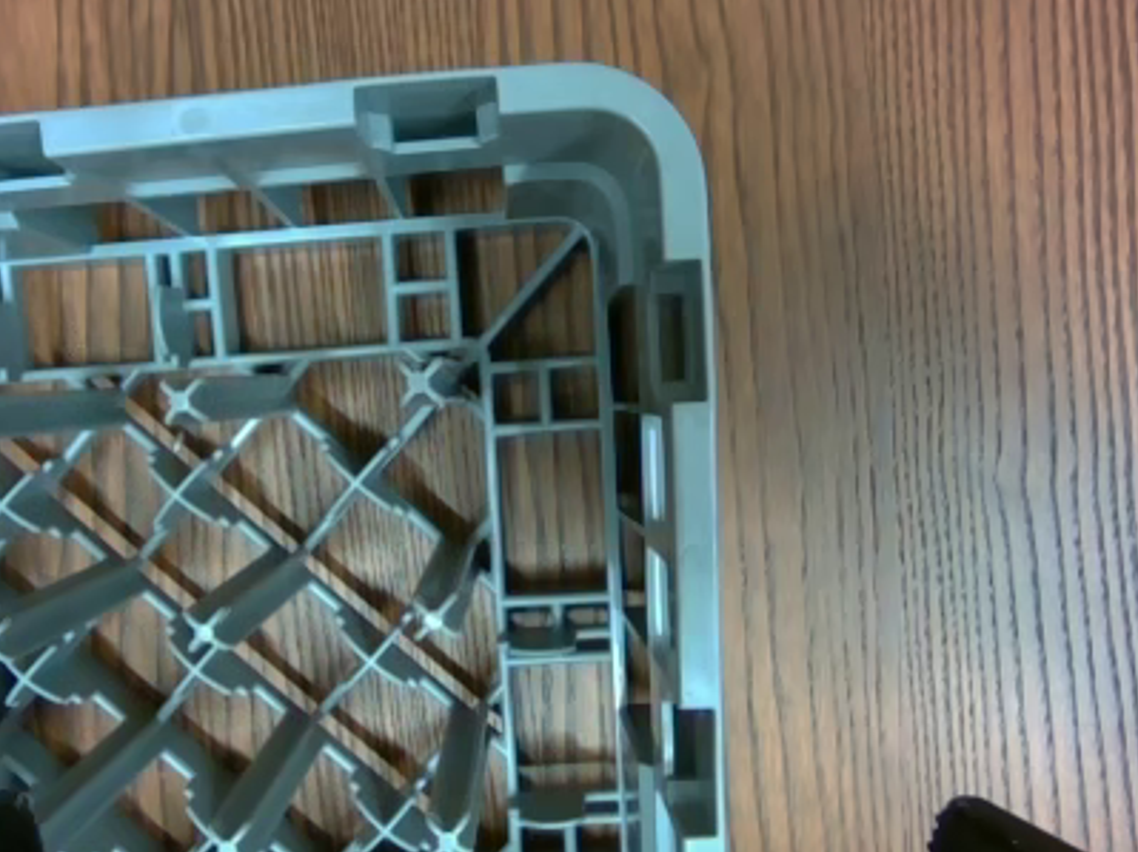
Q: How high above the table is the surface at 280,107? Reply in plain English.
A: Its height is 0.098 meters.
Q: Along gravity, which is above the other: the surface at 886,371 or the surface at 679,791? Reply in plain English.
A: It's the surface at 679,791.
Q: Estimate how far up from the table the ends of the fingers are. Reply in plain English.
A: I'd estimate 0.207 meters.
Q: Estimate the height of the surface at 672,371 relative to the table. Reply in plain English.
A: It's 0.093 meters up.
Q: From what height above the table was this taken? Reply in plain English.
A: It's 0.297 meters up.
